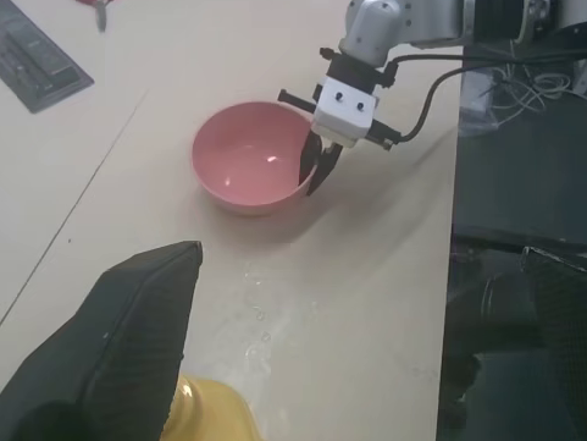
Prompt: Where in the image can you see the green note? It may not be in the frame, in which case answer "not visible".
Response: not visible

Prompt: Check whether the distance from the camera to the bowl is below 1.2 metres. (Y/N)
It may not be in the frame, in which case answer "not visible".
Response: Y

